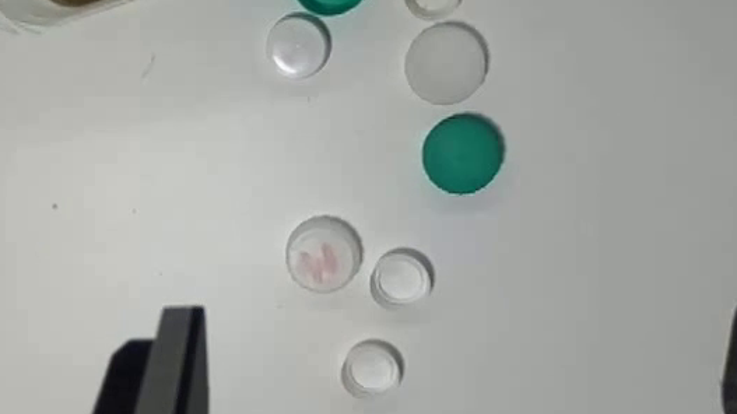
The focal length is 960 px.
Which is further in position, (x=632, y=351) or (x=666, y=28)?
(x=632, y=351)

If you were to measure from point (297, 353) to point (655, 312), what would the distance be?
0.190m

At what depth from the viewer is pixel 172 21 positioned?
48.8 cm

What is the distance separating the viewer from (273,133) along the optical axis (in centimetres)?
49.9

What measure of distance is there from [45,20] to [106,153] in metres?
0.076

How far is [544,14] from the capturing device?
479mm

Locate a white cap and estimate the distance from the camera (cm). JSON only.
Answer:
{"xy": [371, 368], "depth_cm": 52.6}

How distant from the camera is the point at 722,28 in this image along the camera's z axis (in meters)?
0.477

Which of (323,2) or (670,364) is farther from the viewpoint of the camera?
(670,364)

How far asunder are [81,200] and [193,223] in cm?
6.4

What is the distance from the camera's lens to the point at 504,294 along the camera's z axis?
51.3 cm

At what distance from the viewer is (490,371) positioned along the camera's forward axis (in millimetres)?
524

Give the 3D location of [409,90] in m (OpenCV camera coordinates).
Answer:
(0.020, -0.059, 0.490)

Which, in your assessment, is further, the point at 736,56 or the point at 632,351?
the point at 632,351

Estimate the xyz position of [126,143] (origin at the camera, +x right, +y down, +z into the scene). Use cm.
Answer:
(-13.0, -3.4, 50.5)

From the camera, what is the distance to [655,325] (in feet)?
1.684

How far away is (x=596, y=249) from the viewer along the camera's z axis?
50.5cm

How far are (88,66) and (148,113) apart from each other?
4.0 centimetres
